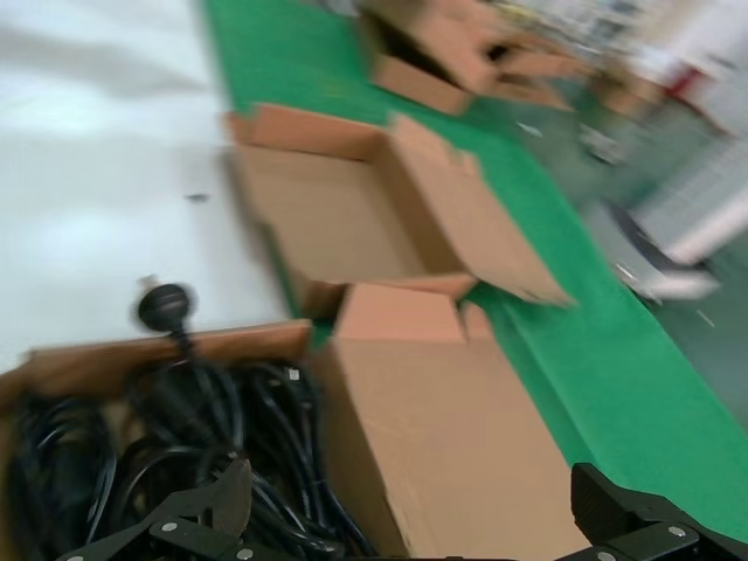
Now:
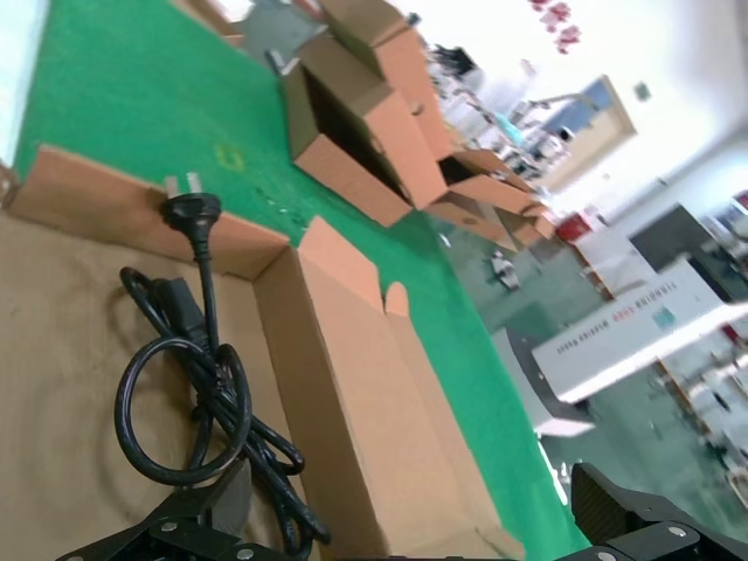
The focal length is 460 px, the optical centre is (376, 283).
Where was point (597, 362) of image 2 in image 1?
[713, 217]
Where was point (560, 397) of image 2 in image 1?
[674, 259]
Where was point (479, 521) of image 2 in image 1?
[541, 287]
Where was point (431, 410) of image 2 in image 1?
[502, 230]
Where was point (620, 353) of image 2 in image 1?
[737, 203]
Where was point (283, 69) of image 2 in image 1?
[343, 1]
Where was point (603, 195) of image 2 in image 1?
[729, 37]
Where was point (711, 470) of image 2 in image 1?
out of view
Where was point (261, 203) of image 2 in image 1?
[360, 116]
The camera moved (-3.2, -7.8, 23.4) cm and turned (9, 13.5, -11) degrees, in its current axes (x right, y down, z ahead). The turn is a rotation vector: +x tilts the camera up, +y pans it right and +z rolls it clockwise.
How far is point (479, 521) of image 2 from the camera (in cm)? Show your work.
Same point in image 1: (541, 287)
Lens distortion: small
Corrected for the turn = (541, 287) rotated by (-9, -13.5, 11) degrees = (418, 378)
Parallax in y = 378 - 521 = -143 px
Pixels from centre = 378 - 283 = 95 px
Depth = (focal length * move down - pixels from centre * move ahead) / parallax = (460 * (-7.8) - 95 * 23.4) / (-143) = (-3588 - 2223) / (-143) = -5811 / (-143) = 40.6 cm
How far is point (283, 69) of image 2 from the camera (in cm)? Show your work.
Same point in image 1: (343, 1)
Lens distortion: small
Corrected for the turn = (343, 1) rotated by (-9, -13.5, 11) degrees = (284, 74)
Parallax in y = 74 - 69 = 5 px, too small to triangulate
Depth ≈ 341.4 cm
